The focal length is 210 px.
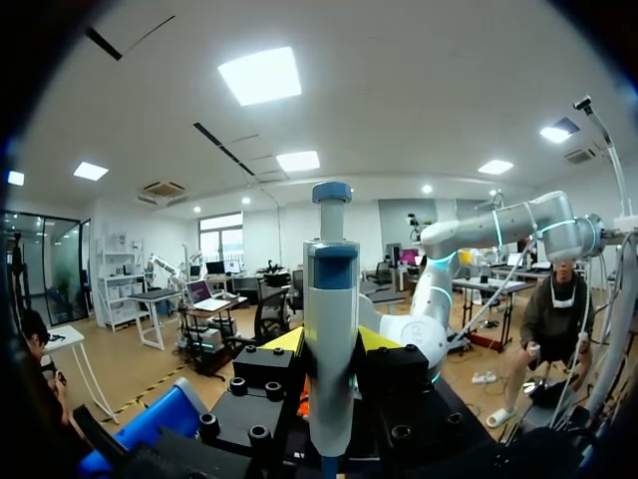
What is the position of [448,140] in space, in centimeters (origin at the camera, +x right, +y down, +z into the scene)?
(165.7, -152.3, 232.3)

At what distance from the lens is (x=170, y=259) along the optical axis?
4365 millimetres

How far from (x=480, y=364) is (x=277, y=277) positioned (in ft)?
7.871

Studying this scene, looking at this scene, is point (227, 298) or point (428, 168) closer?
point (227, 298)

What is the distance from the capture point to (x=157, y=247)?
388.2 cm

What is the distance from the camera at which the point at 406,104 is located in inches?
67.16

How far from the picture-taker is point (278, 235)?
5.356m

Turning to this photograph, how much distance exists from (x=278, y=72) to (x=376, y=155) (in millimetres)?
2152

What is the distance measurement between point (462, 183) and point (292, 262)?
14.954 feet

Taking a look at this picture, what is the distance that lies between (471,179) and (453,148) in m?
1.668

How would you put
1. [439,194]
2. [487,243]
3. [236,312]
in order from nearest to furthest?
[487,243] → [236,312] → [439,194]

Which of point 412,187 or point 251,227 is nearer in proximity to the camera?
point 412,187

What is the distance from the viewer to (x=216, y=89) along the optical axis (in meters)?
1.232

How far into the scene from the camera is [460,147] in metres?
2.467

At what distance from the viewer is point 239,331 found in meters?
3.011

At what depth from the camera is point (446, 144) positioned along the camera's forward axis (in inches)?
96.35

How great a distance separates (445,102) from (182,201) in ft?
15.966

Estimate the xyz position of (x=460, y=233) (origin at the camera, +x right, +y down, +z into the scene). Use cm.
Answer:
(36.2, -4.6, 50.4)

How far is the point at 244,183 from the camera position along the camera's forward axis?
368.6cm

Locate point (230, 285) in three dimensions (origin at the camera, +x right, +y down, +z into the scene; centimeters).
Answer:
(-261.0, 96.7, 514.8)

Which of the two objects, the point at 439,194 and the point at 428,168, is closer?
the point at 428,168

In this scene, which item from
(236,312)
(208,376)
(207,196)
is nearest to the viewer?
(208,376)

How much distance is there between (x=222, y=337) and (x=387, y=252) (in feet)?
14.218
